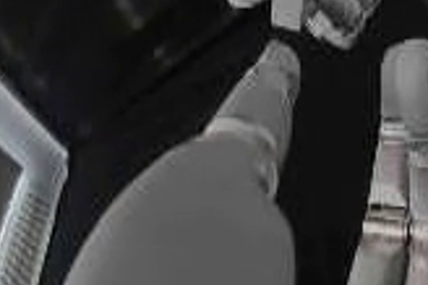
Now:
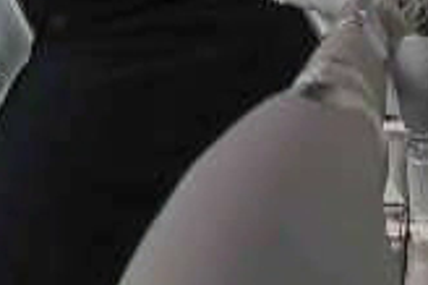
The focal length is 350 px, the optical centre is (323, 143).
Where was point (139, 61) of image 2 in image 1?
[170, 133]
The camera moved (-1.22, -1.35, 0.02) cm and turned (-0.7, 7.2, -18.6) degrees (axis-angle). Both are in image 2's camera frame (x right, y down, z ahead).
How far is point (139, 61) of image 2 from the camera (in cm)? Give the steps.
In image 1: (170, 133)
Lens distortion: too large to triangulate
Depth ~ 122.2 cm
